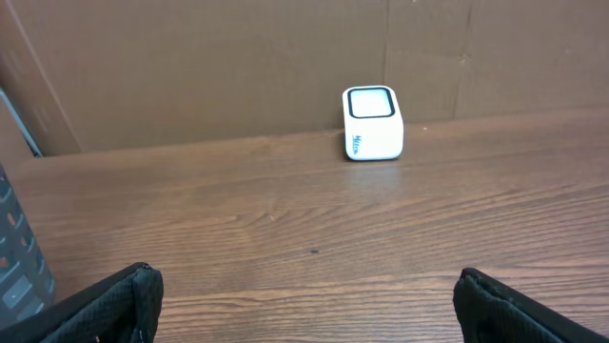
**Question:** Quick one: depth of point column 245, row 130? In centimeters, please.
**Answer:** 64.8 cm.

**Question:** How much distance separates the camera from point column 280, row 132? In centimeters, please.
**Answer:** 65.1 cm.

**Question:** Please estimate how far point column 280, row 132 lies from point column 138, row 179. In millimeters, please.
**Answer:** 281 mm.

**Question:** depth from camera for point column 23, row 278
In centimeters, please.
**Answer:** 23.0 cm.

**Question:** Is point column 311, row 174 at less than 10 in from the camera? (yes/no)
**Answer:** No.

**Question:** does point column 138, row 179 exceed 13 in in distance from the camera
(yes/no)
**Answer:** Yes.

